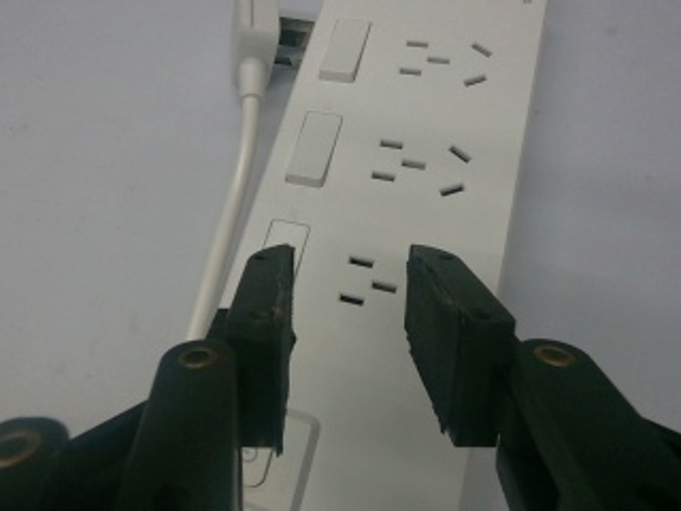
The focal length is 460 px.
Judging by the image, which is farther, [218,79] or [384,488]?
[218,79]

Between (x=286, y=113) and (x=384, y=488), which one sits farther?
(x=286, y=113)

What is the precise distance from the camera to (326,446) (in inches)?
5.26

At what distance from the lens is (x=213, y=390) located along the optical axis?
2.60 inches

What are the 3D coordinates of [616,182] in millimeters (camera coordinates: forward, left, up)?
(176, -101, 27)

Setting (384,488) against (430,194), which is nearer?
(384,488)

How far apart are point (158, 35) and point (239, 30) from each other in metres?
0.074

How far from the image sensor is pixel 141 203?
0.193 metres

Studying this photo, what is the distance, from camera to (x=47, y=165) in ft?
0.672

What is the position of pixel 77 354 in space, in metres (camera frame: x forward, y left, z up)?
(0.175, 0.104, -0.039)

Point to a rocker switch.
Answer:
(286,241)

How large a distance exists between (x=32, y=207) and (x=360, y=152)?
0.151 m

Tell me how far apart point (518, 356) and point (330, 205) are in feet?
0.306

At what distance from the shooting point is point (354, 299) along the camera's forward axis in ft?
0.479

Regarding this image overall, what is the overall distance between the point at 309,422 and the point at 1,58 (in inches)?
9.72

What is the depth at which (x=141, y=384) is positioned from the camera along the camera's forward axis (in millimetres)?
169

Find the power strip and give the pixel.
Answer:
(413, 105)

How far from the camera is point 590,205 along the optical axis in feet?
0.572

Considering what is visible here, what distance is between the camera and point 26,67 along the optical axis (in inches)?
8.88
